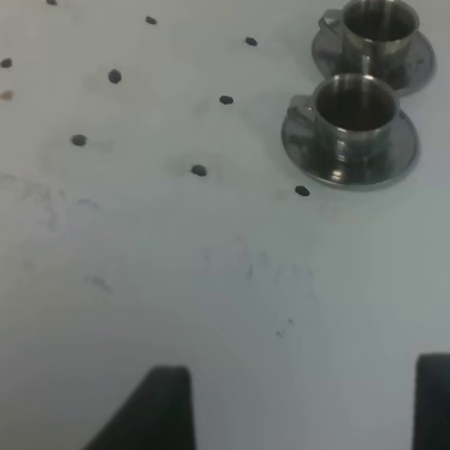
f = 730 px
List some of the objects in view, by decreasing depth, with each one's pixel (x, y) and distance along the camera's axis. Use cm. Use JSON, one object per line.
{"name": "metal saucer", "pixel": [419, 67], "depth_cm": 57.6}
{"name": "metal cup", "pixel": [351, 117], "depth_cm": 51.0}
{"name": "metal saucer", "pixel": [300, 144], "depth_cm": 50.7}

